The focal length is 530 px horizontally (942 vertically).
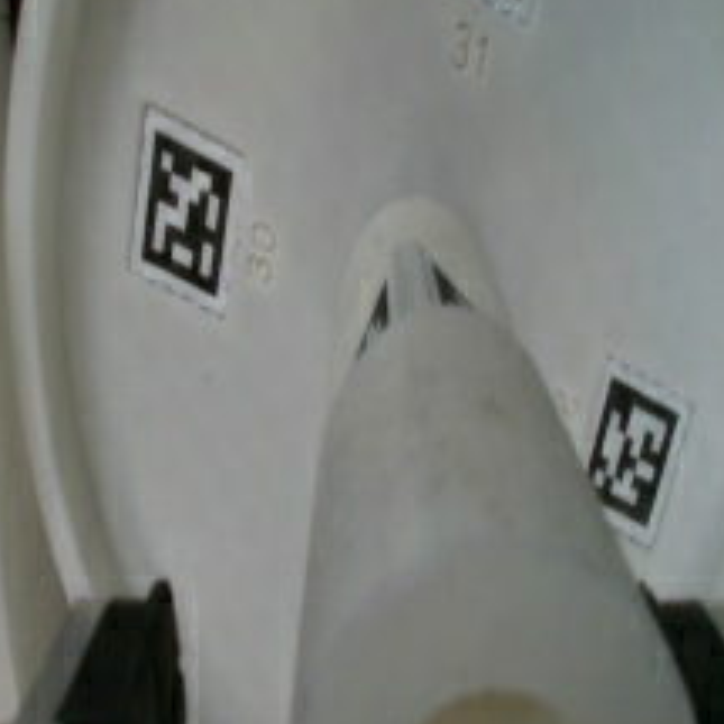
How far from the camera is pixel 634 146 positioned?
0.134 metres

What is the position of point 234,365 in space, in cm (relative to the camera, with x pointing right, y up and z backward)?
(-3.5, -0.1, -14.7)

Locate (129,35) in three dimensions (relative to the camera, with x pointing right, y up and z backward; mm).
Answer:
(-57, 45, -132)

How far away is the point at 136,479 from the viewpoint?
153 mm

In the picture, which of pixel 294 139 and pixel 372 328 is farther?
pixel 294 139

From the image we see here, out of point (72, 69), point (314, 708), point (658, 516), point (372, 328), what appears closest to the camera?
point (314, 708)

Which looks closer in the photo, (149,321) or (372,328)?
(372,328)

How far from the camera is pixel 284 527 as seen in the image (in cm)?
15.5

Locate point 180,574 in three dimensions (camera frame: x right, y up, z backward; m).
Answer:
(-0.054, -0.035, -0.159)

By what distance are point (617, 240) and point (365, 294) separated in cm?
7.0

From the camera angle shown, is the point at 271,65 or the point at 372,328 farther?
the point at 271,65

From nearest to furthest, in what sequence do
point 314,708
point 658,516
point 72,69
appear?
point 314,708
point 72,69
point 658,516

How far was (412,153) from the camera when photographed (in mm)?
136

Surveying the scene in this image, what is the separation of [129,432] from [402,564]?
4.86 inches

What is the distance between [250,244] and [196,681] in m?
0.079

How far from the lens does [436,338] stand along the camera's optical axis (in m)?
0.075

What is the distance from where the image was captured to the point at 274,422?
5.90 inches

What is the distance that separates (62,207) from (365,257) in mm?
78

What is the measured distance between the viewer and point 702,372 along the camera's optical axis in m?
0.144

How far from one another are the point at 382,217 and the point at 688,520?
0.100m

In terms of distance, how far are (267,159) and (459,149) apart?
0.049 m

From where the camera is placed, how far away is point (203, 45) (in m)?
0.132

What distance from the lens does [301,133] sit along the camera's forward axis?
13.6 centimetres
